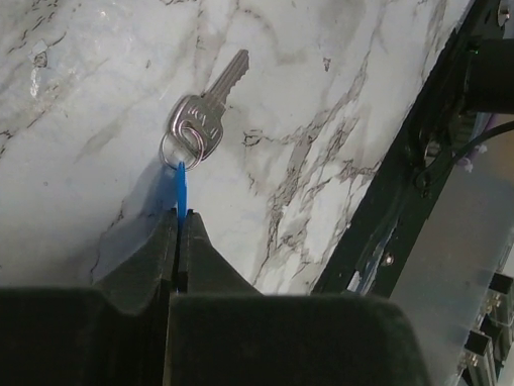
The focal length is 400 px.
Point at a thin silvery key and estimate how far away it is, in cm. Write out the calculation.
Pixel: (200, 112)
Edges: (185, 148), (238, 51)
Size in pixels = sqrt((238 - 185)^2 + (148 - 51)^2) = 111 px
Real size ≈ 4.9 cm
Depth = focal length * real size / size in pixels = 400 * 4.9 / 111 = 17.7 cm
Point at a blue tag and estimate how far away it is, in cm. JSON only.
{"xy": [180, 177], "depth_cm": 15.6}
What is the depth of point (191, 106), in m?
0.159
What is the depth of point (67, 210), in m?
0.133
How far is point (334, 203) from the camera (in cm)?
25.4
